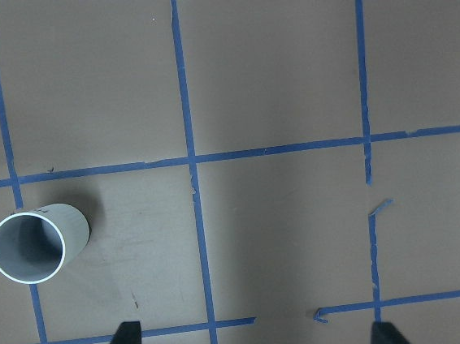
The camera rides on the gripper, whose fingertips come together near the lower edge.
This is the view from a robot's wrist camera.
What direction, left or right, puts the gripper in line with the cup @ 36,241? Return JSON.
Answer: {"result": "left"}
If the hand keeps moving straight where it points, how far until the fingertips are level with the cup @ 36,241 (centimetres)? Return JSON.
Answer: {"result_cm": 34.9}
